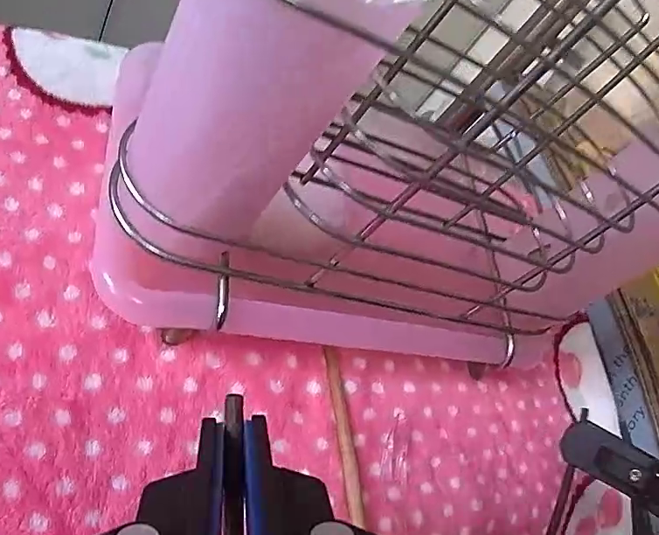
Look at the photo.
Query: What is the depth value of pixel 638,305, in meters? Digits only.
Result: 0.463
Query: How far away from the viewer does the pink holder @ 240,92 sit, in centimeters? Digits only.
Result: 13.9
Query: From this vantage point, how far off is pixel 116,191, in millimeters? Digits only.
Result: 197
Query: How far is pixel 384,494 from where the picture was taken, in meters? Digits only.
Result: 0.242
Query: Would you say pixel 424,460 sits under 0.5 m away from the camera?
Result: Yes
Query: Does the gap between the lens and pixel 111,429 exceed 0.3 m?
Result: No
